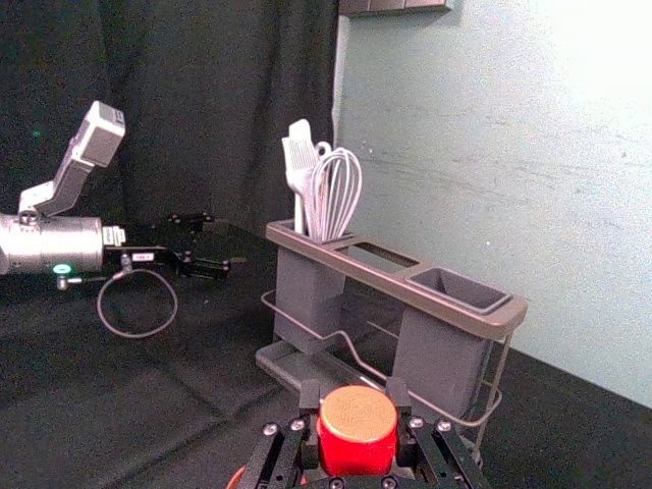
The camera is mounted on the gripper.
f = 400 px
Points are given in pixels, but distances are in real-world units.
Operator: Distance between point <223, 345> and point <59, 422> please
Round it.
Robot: 17 centimetres
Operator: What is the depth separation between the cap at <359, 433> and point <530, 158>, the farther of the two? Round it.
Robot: 61 centimetres
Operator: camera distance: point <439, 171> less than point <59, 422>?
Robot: no
